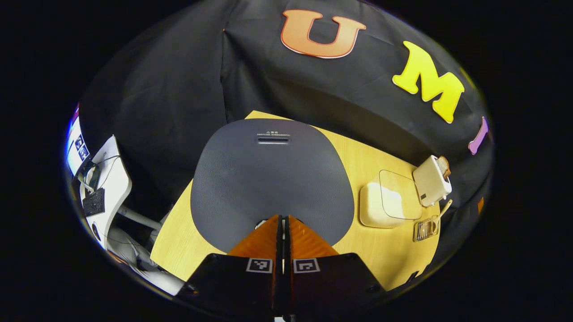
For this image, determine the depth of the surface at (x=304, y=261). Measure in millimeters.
61 mm
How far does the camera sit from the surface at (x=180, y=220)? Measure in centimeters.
24.9 cm
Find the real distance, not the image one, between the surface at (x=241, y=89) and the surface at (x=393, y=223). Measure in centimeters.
80.4 cm
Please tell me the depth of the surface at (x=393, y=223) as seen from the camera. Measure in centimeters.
26.6 cm
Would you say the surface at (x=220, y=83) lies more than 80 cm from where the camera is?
No
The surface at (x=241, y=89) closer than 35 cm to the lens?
No
